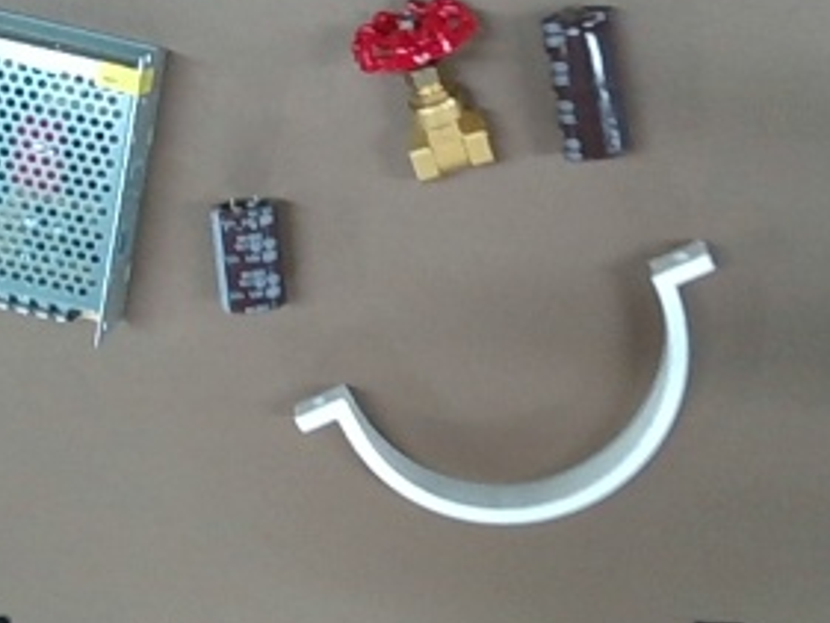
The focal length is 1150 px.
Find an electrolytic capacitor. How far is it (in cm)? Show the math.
Location: (589, 87)
Endpoints: (575, 10), (595, 157)
Apparent span = √((595 - 575)² + (157 - 10)²) = 148 px
Physical span ≈ 6.1 cm
Depth = focal length × physical span / apparent span = 1150 × 6.1 / 148 = 47.4 cm
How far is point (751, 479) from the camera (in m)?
0.541
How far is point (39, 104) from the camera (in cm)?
47.9
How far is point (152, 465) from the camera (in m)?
0.557
